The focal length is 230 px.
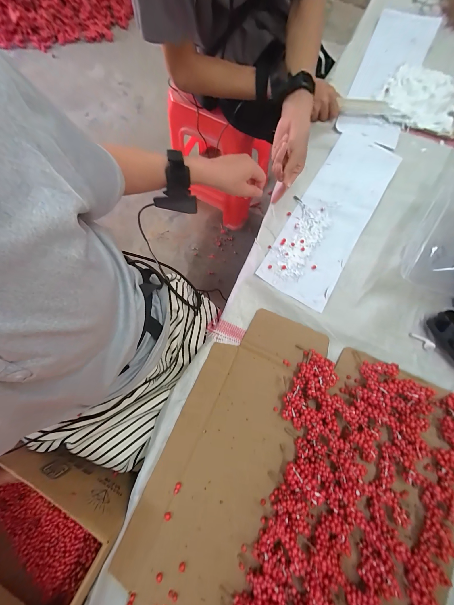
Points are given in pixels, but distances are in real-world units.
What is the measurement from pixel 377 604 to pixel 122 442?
433 millimetres

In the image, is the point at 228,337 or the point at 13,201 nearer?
the point at 13,201

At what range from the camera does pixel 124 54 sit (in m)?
1.39

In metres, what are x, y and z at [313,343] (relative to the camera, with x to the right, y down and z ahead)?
(0.155, 0.074, 0.408)

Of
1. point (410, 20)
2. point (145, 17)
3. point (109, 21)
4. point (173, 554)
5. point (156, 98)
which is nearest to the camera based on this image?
point (173, 554)

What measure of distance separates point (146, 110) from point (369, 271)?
1.59 metres

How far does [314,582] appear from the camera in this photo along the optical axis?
0.32m

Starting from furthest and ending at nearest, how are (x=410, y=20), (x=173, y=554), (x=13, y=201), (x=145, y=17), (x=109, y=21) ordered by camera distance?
(x=109, y=21), (x=410, y=20), (x=145, y=17), (x=173, y=554), (x=13, y=201)

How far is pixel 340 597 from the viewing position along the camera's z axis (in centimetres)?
32.7

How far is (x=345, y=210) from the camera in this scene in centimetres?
47.7

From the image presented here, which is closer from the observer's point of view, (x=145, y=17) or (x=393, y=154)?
(x=145, y=17)

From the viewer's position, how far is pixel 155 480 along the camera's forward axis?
361 mm

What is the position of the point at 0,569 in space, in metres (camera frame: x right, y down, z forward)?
(-0.439, 0.517, 0.437)

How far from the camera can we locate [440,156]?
1.653 feet

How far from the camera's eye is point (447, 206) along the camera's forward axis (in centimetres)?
42.8

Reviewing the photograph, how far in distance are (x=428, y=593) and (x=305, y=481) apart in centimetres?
22.2

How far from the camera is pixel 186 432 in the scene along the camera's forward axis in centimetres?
37.8

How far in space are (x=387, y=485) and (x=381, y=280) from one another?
1.120ft

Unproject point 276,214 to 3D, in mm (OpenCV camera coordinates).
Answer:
(105, -188, 482)

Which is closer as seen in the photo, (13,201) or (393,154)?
(13,201)

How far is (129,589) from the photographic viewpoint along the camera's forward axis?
330 millimetres

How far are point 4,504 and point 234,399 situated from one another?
0.58 meters

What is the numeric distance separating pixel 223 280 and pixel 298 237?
64.3 cm
